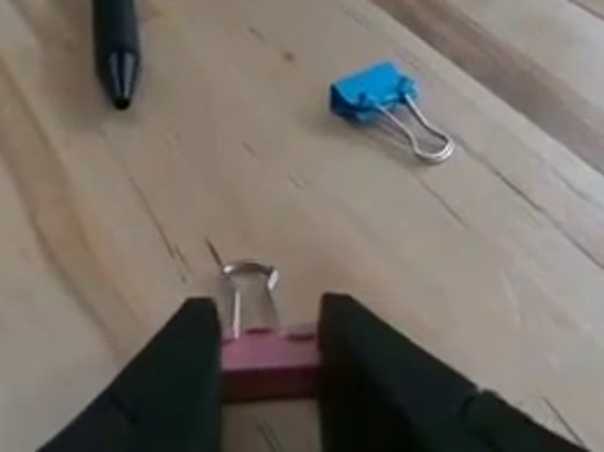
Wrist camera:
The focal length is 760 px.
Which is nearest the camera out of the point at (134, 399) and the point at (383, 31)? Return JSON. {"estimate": "point at (134, 399)"}
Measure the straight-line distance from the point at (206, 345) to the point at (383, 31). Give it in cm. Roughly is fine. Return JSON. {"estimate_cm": 11}
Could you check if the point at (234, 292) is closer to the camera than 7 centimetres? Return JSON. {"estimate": false}
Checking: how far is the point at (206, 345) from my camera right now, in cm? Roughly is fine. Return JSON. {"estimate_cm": 9}
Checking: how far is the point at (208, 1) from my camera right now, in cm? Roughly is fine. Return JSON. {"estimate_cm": 18}
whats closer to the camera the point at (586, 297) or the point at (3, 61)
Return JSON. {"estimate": "point at (586, 297)"}
